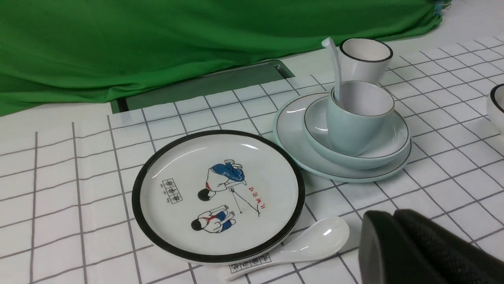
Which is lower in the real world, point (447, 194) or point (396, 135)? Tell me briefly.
It's point (447, 194).
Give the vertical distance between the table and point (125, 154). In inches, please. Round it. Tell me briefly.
It's 0 inches up.
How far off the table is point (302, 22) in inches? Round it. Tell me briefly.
It's 2 inches up.
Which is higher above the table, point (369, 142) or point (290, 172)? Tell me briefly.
It's point (369, 142).
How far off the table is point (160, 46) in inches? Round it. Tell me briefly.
Its height is 2 inches.
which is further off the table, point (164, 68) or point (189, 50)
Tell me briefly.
Point (189, 50) is higher.
